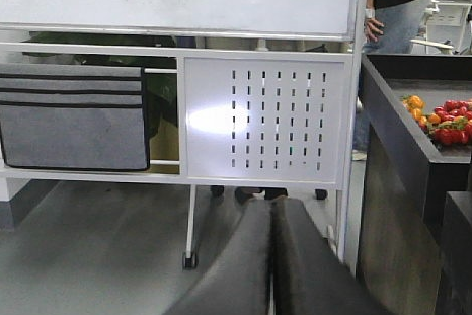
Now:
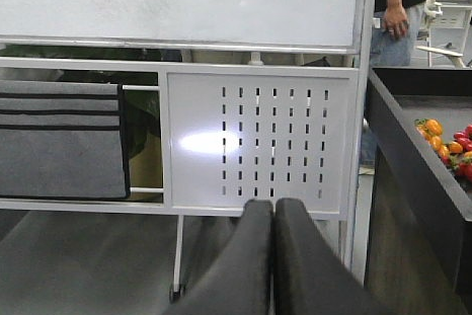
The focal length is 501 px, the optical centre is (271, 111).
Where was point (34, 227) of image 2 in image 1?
[59, 202]
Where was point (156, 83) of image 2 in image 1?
[175, 66]
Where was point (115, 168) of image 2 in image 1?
[138, 142]
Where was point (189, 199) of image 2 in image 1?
[202, 170]
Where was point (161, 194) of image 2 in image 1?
[177, 166]
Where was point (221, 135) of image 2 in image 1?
[231, 113]
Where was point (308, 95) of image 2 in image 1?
[308, 77]
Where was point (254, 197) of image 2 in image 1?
[260, 170]
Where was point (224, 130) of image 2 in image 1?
[234, 108]
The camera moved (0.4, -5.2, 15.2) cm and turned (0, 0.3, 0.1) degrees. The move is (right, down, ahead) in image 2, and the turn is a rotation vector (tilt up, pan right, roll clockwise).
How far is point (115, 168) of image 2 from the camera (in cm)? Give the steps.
Match in image 1: (138, 142)
Lens distortion: small
Corrected for the turn = (138, 142) rotated by (0, -0.3, -0.1) degrees = (135, 142)
Shift in y = 142 − 168 = -26 px
Pixels from centre = 142 − 111 = 31 px
Depth = (focal length × move down − pixels from centre × move ahead) ÷ shift = (501 × (-5.2) − 31 × 15.2) ÷ (-26) = (-2605.2 − 471.2) ÷ (-26) = -3076.4 ÷ (-26) = 118.3 cm
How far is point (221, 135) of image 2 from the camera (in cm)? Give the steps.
Match in image 1: (231, 113)
Lens distortion: small
Corrected for the turn = (231, 113) rotated by (0, -0.3, -0.1) degrees = (228, 113)
Shift in y = 113 − 135 = -22 px
Pixels from centre = 113 − 111 = 2 px
Depth = (focal length × move down − pixels from centre × move ahead) ÷ shift = (501 × (-5.2) − 2 × 15.2) ÷ (-22) = (-2605.2 − 30.4) ÷ (-22) = -2635.6 ÷ (-22) = 119.8 cm
